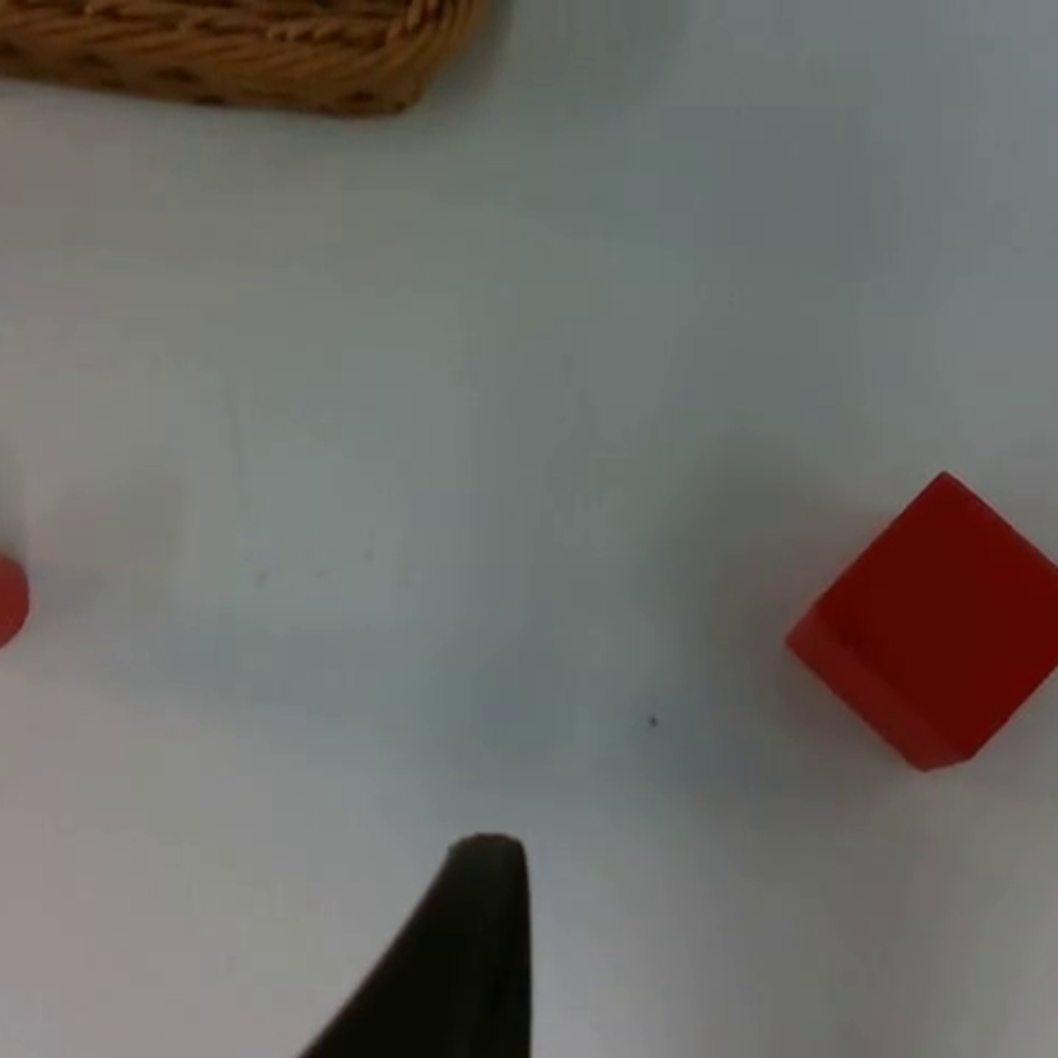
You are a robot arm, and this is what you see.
Would the red cube at (946, 620) go between two walls 1 inch apart? Answer yes or no.
Answer:
No.
What distance separates the basket at (217, 58) from the camera (inches)?
Answer:
14
